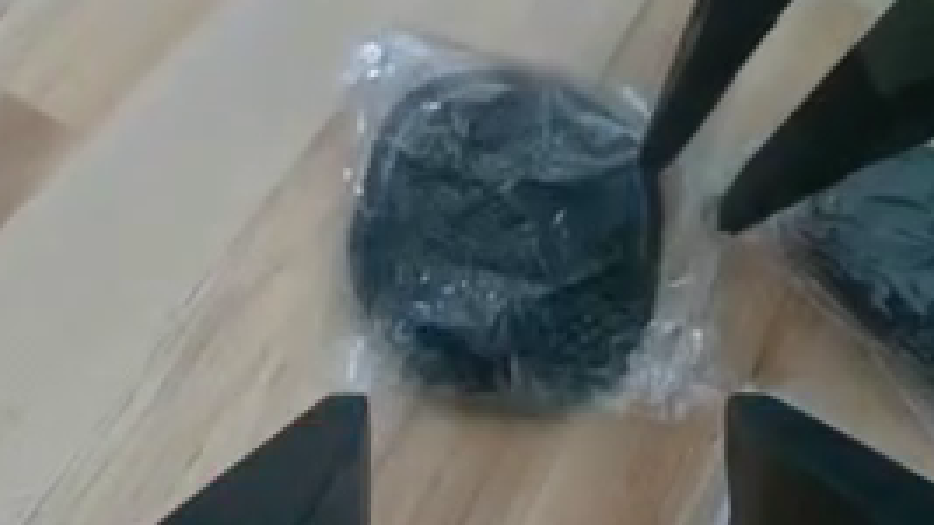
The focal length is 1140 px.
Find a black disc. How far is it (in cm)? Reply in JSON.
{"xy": [505, 208], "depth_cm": 26.9}
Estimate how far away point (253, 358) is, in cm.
24.6
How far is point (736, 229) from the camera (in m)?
0.270
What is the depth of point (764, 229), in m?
0.294
